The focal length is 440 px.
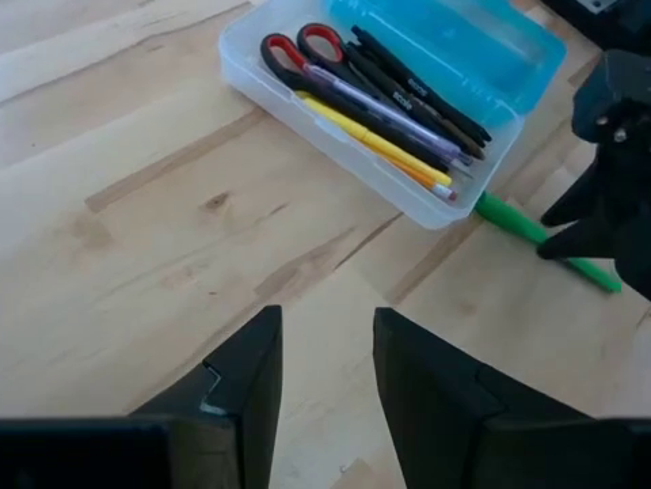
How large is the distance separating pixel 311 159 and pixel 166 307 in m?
0.154

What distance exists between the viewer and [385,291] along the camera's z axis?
30.0 cm

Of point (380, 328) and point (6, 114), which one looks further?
point (6, 114)

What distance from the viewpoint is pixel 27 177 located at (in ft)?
0.831

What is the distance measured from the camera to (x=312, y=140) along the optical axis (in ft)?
1.084

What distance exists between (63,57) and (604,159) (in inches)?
14.40

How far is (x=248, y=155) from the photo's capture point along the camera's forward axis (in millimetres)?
314

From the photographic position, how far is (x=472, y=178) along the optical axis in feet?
1.179

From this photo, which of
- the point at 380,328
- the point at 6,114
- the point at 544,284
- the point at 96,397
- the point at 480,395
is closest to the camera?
the point at 480,395

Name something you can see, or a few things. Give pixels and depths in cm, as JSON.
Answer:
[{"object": "marker", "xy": [516, 220], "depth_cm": 35.7}]

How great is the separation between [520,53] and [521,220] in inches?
8.10

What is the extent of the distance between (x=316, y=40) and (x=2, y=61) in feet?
0.786

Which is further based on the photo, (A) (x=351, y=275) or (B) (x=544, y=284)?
(B) (x=544, y=284)

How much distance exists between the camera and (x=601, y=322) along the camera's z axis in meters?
0.355

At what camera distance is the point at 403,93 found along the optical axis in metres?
0.366

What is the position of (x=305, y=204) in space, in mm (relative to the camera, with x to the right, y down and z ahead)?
(-15, -28, 310)

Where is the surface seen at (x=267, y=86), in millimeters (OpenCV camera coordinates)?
(-43, -115, 318)

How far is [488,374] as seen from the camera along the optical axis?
0.073 m
